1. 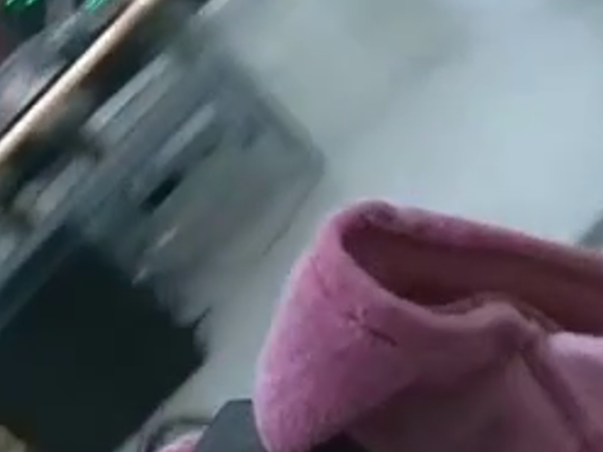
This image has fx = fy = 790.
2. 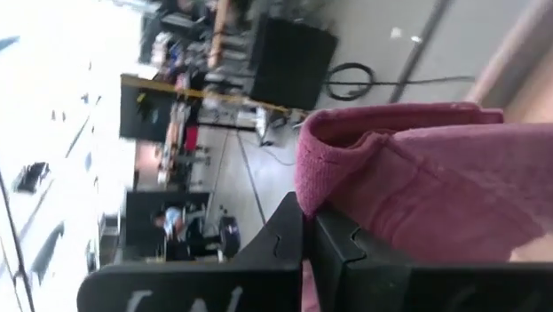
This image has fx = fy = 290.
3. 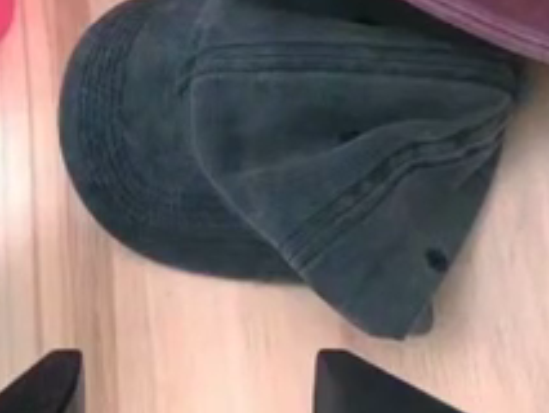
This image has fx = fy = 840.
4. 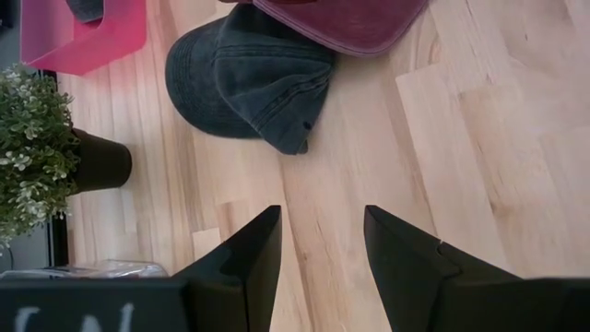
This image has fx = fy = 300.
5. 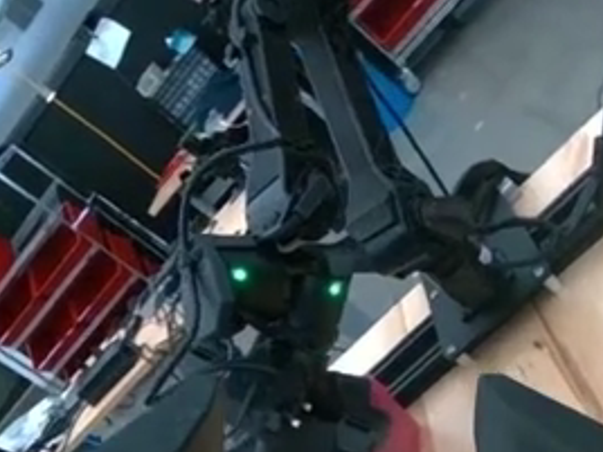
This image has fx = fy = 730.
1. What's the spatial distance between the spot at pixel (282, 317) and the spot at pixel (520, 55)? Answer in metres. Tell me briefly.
Around 3.47 m, point to point.
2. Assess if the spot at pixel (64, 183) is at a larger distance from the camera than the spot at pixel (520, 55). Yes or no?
Yes.
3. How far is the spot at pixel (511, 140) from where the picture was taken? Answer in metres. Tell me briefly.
3.15 m or so.
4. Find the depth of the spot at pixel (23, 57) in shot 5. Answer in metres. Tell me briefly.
Around 4.86 m.
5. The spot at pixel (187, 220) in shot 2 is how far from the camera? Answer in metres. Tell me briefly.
About 4.53 m.
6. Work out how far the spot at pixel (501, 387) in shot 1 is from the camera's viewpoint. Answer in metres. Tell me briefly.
0.10 m.
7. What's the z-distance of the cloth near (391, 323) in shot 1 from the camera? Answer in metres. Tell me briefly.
Roughly 0.09 m from the viewpoint.
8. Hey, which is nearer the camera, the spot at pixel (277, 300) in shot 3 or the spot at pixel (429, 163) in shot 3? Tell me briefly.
The spot at pixel (429, 163) in shot 3 is nearer the lens.
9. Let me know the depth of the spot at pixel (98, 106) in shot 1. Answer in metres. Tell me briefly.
2.67 m from the camera.
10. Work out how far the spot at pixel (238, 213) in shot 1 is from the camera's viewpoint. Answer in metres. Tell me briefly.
The spot at pixel (238, 213) in shot 1 sits about 2.98 m away.
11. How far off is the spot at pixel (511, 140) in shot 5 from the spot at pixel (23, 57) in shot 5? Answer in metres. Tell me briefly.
Best guess: 3.30 m.
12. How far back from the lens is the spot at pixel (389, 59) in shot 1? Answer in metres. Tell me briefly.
3.14 m or so.
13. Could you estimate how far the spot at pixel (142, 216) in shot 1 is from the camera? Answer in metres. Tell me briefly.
Approximately 2.91 m.
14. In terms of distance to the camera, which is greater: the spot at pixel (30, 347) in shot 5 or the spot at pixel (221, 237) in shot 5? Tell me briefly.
It would be the spot at pixel (30, 347) in shot 5.
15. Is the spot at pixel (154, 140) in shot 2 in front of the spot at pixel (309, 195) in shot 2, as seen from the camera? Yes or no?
No.
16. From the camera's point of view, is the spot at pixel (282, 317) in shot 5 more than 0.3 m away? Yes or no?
Yes.
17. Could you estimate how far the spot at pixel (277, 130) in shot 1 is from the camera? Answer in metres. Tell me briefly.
The camera is 2.92 m from the spot at pixel (277, 130) in shot 1.
